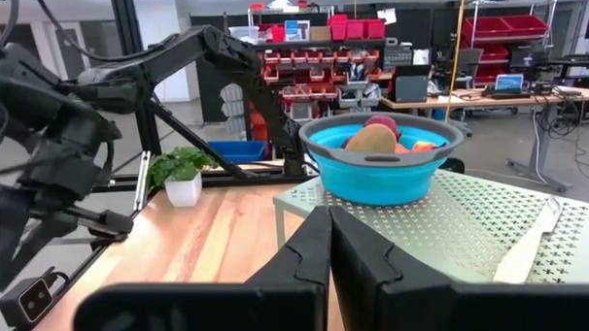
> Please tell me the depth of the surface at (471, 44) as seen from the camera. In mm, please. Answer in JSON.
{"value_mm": 4588}
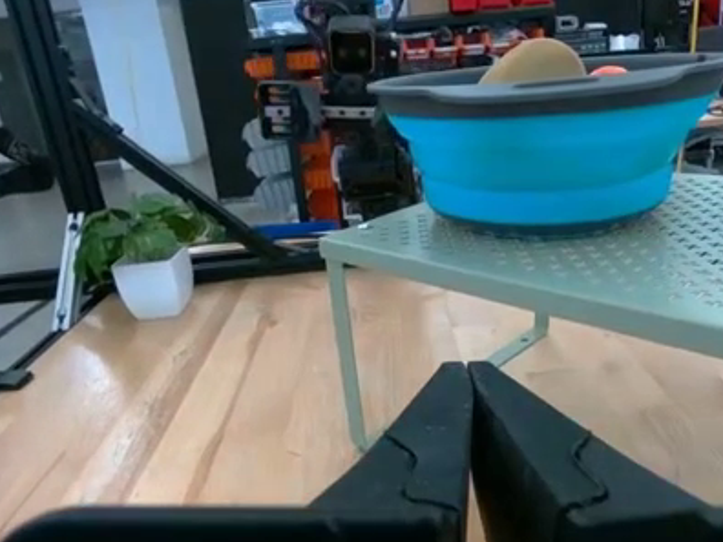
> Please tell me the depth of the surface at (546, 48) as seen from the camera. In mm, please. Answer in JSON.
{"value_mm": 281}
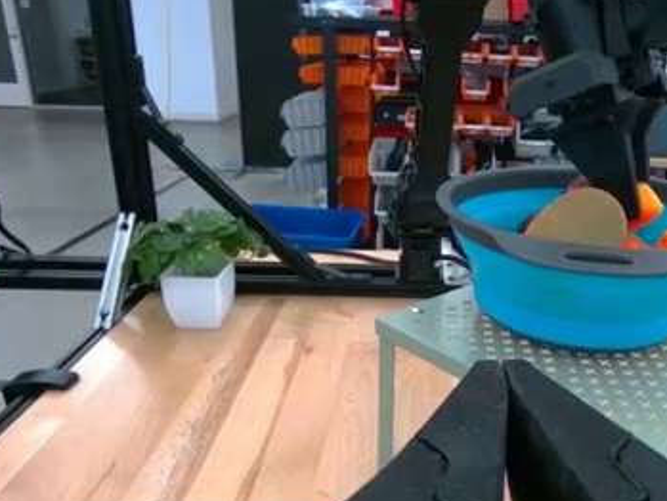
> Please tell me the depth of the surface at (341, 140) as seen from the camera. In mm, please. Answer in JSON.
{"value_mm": 2876}
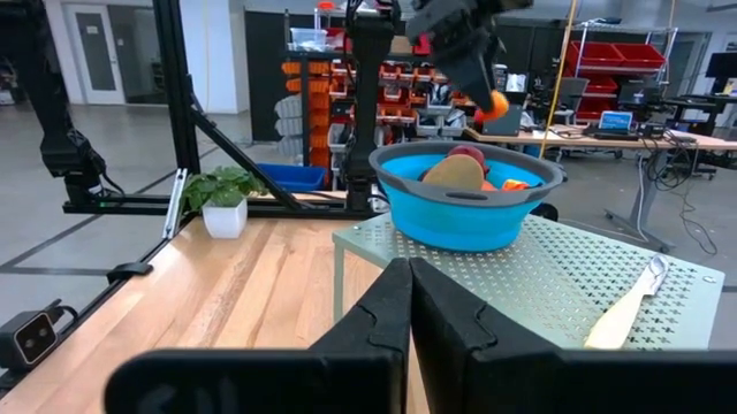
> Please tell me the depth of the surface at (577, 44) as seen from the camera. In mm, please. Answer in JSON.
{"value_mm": 4606}
